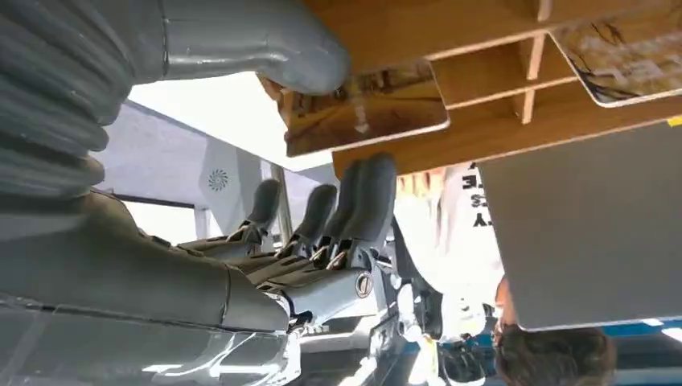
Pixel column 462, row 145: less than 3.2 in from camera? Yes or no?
no

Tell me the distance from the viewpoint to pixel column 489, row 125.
approximately 6.4 in

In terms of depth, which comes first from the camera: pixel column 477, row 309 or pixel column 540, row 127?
pixel column 540, row 127

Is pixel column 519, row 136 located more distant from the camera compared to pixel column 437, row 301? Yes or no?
no

